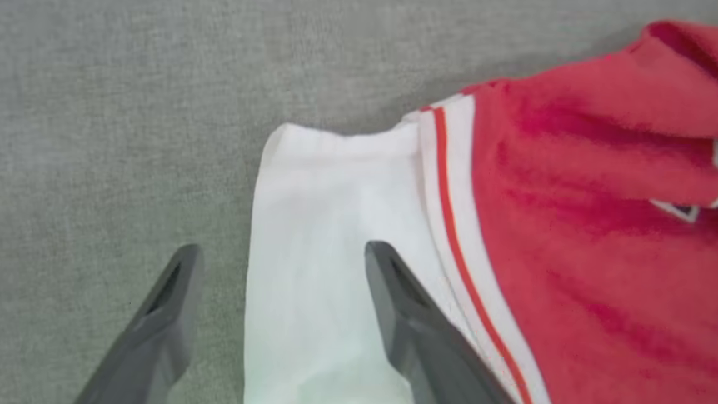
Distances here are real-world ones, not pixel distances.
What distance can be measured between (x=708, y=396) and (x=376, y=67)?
174mm

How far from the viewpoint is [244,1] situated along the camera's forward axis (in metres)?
0.153

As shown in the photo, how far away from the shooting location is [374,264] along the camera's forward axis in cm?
9.8

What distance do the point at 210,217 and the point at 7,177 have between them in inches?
3.01

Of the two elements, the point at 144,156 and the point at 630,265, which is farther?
the point at 630,265

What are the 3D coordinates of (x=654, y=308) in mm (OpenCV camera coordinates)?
(106, 38, 164)

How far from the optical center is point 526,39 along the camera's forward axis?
174 millimetres

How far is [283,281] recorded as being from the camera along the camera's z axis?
0.448 feet

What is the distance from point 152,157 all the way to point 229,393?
0.089 m

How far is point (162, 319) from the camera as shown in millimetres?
73

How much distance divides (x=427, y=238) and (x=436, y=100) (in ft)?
0.179

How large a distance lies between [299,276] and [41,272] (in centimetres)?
9.2

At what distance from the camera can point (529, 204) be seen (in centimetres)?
15.6

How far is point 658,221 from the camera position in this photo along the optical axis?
0.555 feet

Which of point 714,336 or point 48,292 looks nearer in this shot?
point 48,292

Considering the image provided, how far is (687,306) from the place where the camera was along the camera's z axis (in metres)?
0.168

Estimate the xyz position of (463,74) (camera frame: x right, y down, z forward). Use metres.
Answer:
(0.040, -0.050, 0.166)

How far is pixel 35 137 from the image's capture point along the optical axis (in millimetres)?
132

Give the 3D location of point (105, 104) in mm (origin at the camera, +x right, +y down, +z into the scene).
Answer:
(-94, -36, 138)

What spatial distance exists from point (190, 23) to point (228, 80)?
28mm
